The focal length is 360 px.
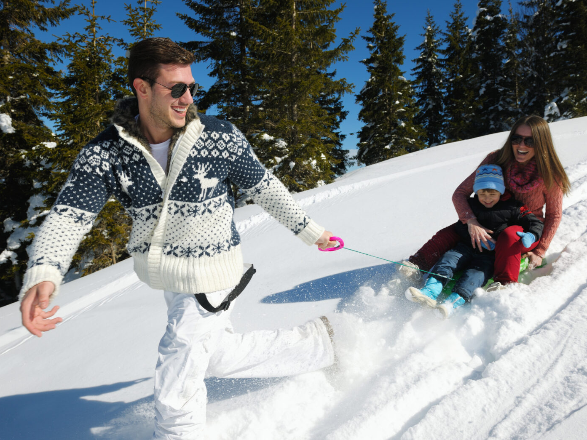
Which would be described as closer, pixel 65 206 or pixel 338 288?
pixel 65 206

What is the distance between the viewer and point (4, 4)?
12.1 meters

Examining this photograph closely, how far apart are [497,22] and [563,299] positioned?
26.6 metres

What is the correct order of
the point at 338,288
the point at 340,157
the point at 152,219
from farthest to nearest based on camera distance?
the point at 340,157, the point at 338,288, the point at 152,219

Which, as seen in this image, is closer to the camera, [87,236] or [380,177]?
[380,177]

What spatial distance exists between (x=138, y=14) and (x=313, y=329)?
14146 millimetres

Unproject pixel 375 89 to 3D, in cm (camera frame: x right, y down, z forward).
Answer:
(461, -735, 2007)

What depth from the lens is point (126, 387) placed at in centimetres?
223

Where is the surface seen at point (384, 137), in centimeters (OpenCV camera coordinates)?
(508, -462, 1984)

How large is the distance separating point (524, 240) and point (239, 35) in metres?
15.2

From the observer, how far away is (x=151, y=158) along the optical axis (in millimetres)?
1447

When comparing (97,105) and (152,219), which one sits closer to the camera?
(152,219)

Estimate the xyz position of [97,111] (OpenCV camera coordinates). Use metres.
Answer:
(-5.72, -3.17, 10.80)

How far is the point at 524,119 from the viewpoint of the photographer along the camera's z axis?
2.59m

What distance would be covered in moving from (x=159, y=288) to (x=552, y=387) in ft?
5.76

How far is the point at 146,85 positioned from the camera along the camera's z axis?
4.72ft

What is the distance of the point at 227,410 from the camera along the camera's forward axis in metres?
1.87

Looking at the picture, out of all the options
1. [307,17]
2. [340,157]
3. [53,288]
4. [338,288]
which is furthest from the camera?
[340,157]

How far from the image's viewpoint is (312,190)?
7.30 meters

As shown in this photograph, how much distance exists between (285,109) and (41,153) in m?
8.08

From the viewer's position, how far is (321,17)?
13715 millimetres

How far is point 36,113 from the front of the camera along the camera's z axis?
12597mm

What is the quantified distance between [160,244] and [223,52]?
50.5ft
